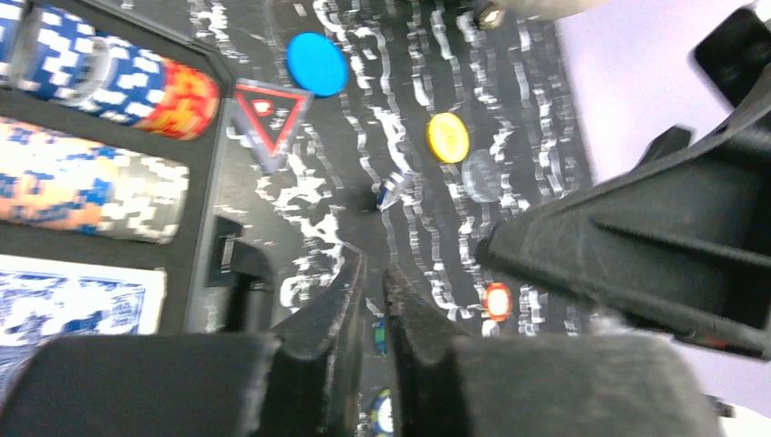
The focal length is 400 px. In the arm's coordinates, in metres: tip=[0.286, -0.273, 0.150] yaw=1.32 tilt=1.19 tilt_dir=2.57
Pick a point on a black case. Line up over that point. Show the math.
Black case: at (180, 257)
Where the gripper would land: (259, 280)
Gap right in the picture ≈ -0.050 m
Gap up in the picture ≈ 0.008 m
Picture right, in the arm's axes = (cos(yaw), sin(yaw)) = (cos(1.32), sin(1.32)) = (0.248, 0.969)
Picture up, in the arm's axes = (-sin(yaw), cos(yaw)) = (-0.969, 0.248)
Move = gap right * picture right + gap up * picture up = -0.050 * (0.248, 0.969) + 0.008 * (-0.969, 0.248) = (-0.020, -0.046) m
Target = tip + move = (0.286, -0.273) + (-0.020, -0.046) = (0.266, -0.319) m
Length of the move = sqrt((-0.020)^2 + (-0.046)^2) = 0.050 m
Lined up already (within 0.02 m)? 0.050 >= 0.02, so no
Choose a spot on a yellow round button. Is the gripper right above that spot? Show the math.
Yellow round button: at (448, 134)
Where the gripper would land: (259, 280)
Gap right in the picture ≈ 0.192 m
Gap up in the picture ≈ 0.152 m
Picture right, in the arm's axes = (cos(yaw), sin(yaw)) = (cos(1.32), sin(1.32)) = (0.248, 0.969)
Picture up, in the arm's axes = (-sin(yaw), cos(yaw)) = (-0.969, 0.248)
Move = gap right * picture right + gap up * picture up = 0.192 * (0.248, 0.969) + 0.152 * (-0.969, 0.248) = (-0.100, 0.224) m
Target = tip + move = (0.286, -0.273) + (-0.100, 0.224) = (0.186, -0.049) m
Length of the move = sqrt((-0.100)^2 + 0.224^2) = 0.245 m
Lined up (within 0.02 m)? 0.245 >= 0.02, so no
